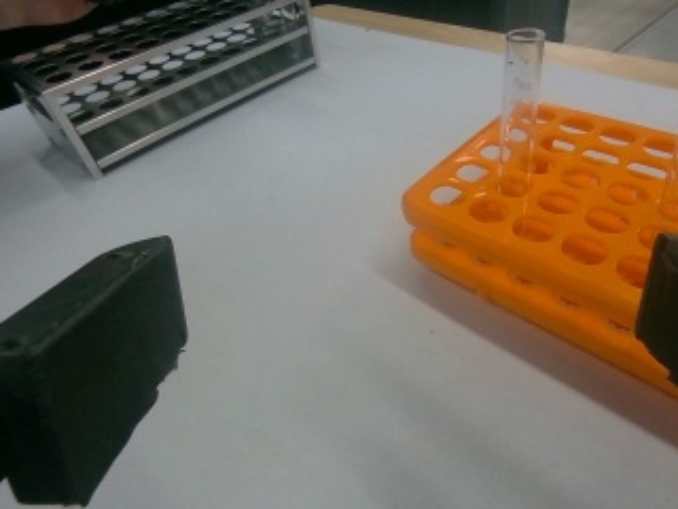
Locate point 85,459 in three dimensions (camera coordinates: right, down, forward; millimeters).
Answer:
(-34, 27, 64)

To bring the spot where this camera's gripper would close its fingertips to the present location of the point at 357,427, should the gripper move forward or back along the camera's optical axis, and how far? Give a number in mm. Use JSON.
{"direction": "forward", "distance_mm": 82}

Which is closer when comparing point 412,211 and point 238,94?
point 412,211

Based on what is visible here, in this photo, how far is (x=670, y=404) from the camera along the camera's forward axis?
0.175m

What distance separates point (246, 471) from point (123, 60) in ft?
1.025

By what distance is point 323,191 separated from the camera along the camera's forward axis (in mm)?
320

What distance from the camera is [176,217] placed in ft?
1.066

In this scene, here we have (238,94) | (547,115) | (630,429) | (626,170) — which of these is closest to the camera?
(630,429)

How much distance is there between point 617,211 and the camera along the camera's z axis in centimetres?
19.0

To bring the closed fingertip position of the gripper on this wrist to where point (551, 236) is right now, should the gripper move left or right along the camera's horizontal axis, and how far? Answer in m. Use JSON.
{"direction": "right", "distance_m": 0.073}

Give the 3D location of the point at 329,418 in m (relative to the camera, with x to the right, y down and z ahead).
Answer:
(-0.004, 0.071, 0.199)

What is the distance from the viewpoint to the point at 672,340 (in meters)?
0.073

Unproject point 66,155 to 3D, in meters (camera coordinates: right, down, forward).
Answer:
(-0.227, -0.083, 0.405)

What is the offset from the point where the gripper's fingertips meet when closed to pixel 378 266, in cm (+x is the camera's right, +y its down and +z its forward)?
(0.5, 0.0, 14.9)

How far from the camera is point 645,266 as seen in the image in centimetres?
16.8

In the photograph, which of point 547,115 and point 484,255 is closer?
point 484,255

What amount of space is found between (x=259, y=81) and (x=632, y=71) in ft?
1.178

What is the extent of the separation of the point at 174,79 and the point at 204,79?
27 millimetres

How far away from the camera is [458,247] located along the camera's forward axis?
0.688 ft

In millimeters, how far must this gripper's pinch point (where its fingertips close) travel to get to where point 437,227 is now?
106

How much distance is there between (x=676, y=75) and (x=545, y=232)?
346mm

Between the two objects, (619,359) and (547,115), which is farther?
(547,115)

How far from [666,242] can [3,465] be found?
0.328 feet

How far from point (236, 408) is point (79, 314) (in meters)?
0.159

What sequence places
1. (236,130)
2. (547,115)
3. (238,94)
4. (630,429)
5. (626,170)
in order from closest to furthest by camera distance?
(630,429) → (626,170) → (547,115) → (236,130) → (238,94)

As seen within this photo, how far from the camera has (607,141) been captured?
246mm

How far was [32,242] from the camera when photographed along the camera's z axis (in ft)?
1.085
